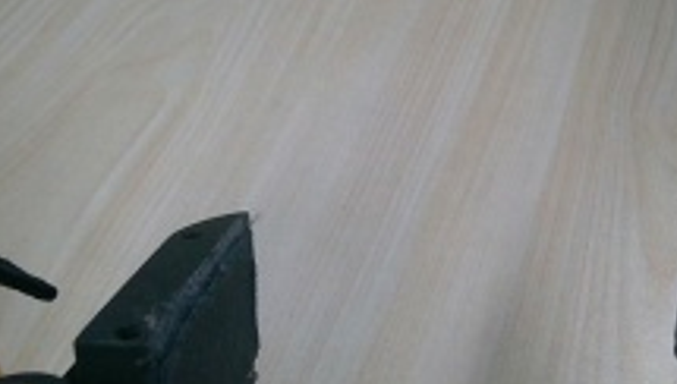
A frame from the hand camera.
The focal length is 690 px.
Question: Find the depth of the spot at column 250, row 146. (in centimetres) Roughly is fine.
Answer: about 21 centimetres

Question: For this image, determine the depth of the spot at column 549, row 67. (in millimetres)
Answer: about 223 millimetres

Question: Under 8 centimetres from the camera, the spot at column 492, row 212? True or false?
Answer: false

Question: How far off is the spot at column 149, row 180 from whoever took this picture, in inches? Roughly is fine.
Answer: about 8 inches

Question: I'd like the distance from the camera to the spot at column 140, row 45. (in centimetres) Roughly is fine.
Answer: about 25 centimetres

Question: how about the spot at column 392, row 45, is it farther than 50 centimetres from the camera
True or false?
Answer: false

